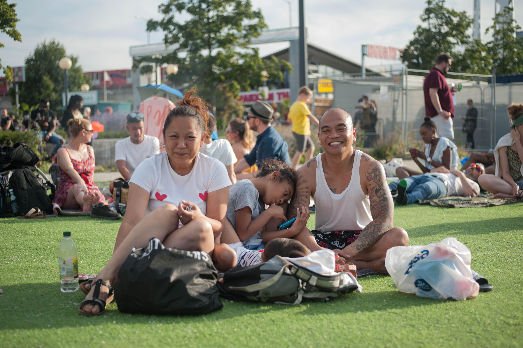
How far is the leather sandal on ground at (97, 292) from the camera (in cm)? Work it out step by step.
Opposite edges: (80, 283), (111, 301)
Actual span ≈ 22.5 cm
Apparent span = √((111 - 80)² + (301 - 283)²) = 36 px
Focal length ≈ 420 px
Depth = focal length × actual span / apparent span = 420 × 22.5 / 36 = 262.5 cm
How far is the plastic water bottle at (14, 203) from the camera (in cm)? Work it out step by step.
Opposite edges: (10, 188), (16, 214)
Actual span ≈ 36.6 cm
Apparent span = √((16 - 10)² + (214 - 188)²) = 27 px
Depth = focal length × actual span / apparent span = 420 × 36.6 / 27 = 569.3 cm
